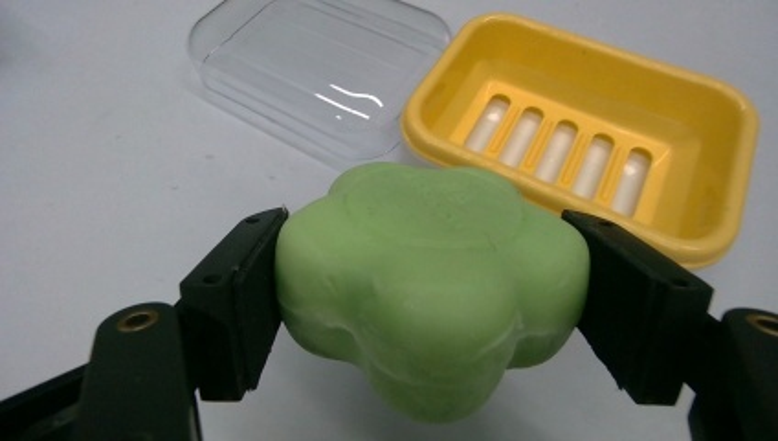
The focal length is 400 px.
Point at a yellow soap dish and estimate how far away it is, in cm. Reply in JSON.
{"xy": [617, 133], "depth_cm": 18.9}
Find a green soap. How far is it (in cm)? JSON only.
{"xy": [433, 271], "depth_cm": 6.8}
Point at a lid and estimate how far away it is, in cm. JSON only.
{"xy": [314, 67], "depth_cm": 22.7}
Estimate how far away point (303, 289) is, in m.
0.07
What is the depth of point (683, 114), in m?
0.18
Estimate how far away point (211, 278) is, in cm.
6.8
